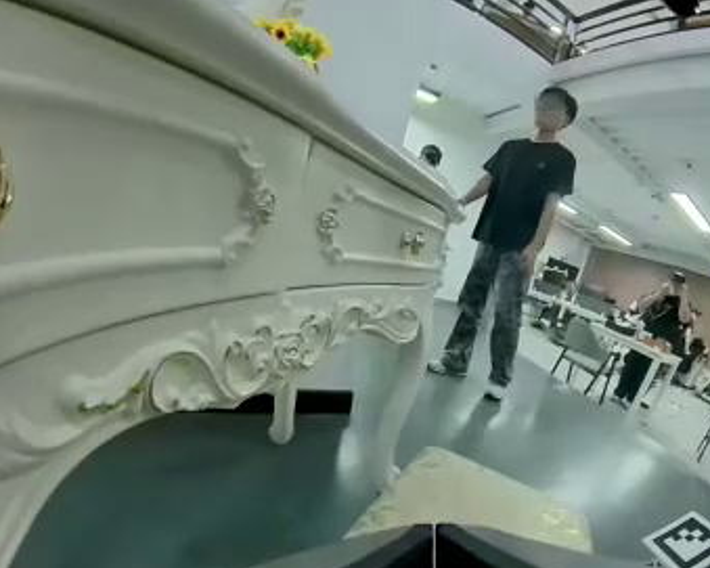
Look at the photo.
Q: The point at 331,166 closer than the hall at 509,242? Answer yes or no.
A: yes
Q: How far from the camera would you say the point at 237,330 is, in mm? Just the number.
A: 221
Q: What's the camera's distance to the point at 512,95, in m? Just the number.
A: 3.128
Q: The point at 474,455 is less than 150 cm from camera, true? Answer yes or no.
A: yes
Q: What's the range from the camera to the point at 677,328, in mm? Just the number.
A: 2111
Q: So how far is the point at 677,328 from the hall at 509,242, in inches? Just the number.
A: 91.7
